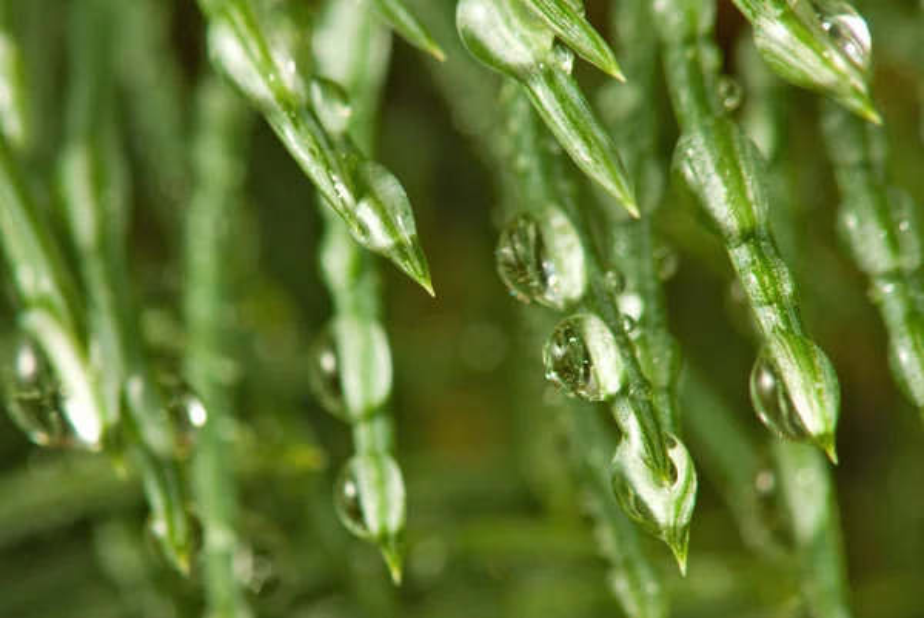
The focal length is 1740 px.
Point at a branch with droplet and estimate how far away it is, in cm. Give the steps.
Pixel: (593, 329)
Edge pixels: (505, 88), (681, 564)
Apparent size = √((681 − 505)² + (564 − 88)²) = 507 px
Real size ≈ 1.4 cm
Distance = focal length × real size / apparent size = 1740 × 1.4 / 507 = 4.8 cm
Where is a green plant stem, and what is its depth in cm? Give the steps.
Pixel: (632, 396)
Edge pixels: (512, 82), (682, 567)
Apparent size = √((682 − 512)² + (567 − 82)²) = 514 px
Real size ≈ 1.4 cm
Distance = focal length × real size / apparent size = 1740 × 1.4 / 514 = 4.7 cm
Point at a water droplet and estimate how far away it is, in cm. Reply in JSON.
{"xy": [656, 493], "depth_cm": 4.7}
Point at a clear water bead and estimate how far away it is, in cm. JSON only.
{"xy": [542, 259], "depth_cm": 5.1}
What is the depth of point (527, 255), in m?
0.05
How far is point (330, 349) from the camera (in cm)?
5.5
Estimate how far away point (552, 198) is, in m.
0.05
